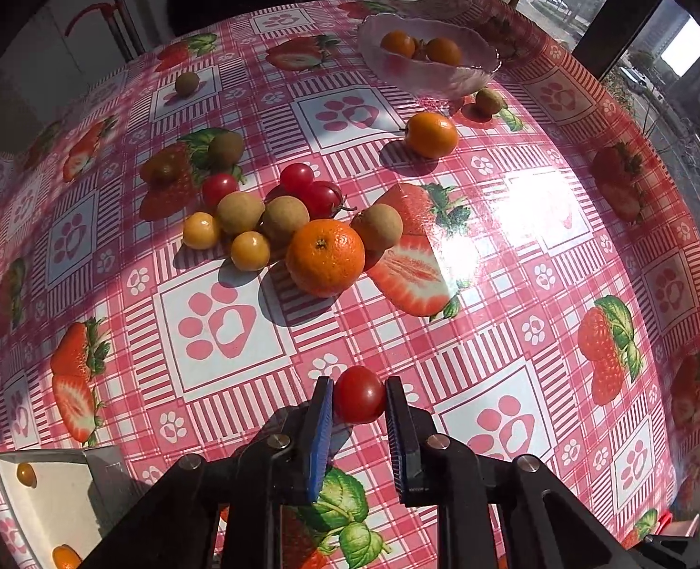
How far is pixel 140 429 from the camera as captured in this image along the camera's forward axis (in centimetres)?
12.9

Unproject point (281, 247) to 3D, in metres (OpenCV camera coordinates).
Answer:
(-0.038, -0.021, 0.160)

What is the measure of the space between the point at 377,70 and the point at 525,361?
0.25 m

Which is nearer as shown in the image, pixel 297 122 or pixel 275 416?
pixel 275 416

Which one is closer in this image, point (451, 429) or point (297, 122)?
point (451, 429)

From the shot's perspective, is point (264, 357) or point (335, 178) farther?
point (335, 178)

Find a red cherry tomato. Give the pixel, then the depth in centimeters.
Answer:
(360, 394), 10.8 centimeters

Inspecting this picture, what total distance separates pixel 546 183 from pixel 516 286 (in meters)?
0.11

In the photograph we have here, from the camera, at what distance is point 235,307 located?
0.15 metres

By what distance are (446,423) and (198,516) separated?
13.2 centimetres

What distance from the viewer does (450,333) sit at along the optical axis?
0.15 m

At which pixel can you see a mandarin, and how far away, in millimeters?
(325, 257), 132 millimeters

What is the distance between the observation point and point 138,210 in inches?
6.74

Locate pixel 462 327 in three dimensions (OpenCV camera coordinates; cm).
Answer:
(6.4, 2.3, 15.6)

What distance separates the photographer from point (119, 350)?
143 mm

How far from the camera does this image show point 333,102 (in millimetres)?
207

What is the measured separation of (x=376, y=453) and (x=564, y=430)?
0.13m

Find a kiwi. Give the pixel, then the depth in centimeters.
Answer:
[225, 146], 16.5 centimeters

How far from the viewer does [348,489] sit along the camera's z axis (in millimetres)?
128

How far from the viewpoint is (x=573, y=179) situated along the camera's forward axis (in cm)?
20.3

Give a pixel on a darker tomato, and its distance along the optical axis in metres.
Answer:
(165,165), 0.164 metres

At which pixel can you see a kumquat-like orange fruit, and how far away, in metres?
[431,134], 0.167 metres
